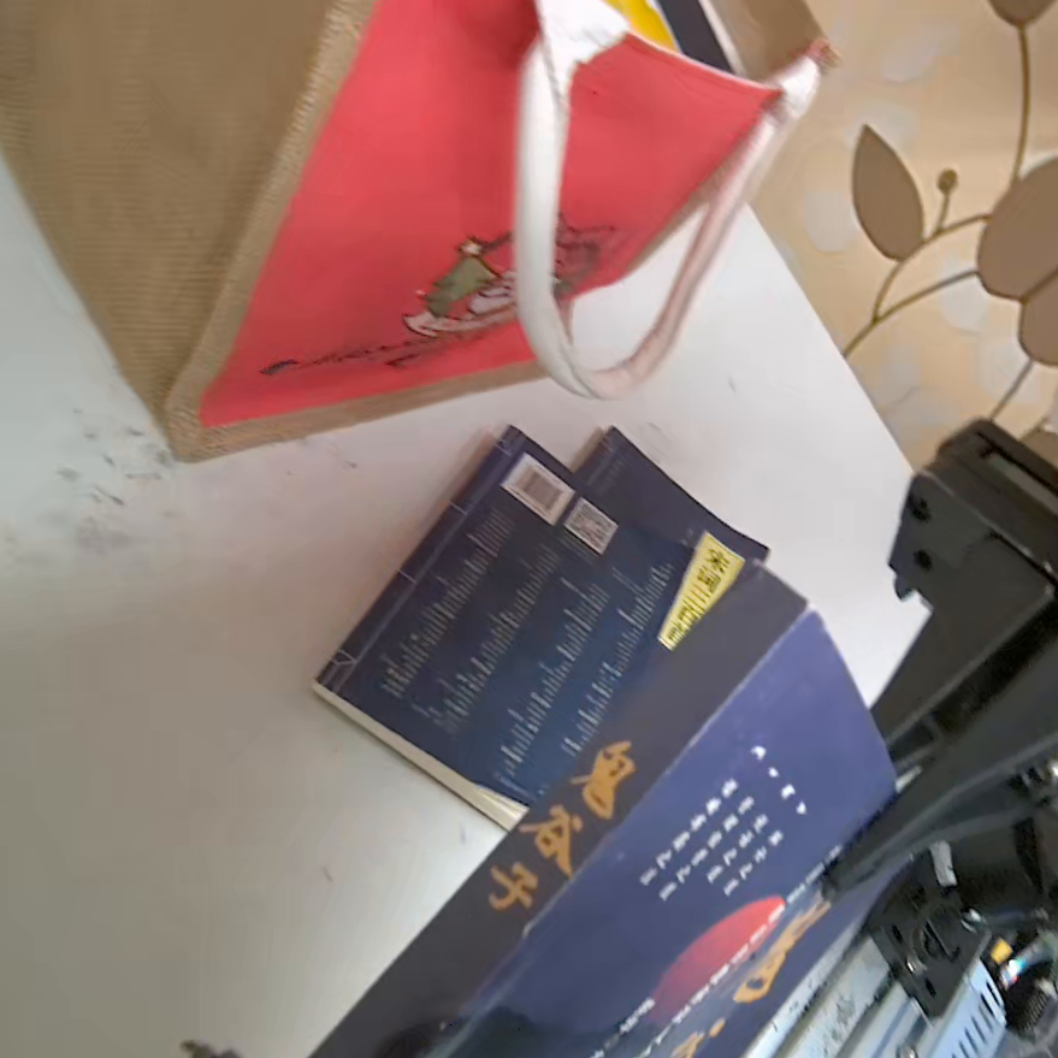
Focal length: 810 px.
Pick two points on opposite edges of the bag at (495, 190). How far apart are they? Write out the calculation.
Physical size ≈ 32.0 cm
Edges: (23, 190), (751, 190)
Size in pixels = 751 - 23 = 728 px
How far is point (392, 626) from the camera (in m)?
0.37
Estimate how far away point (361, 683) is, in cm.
35.3
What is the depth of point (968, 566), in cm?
20.6
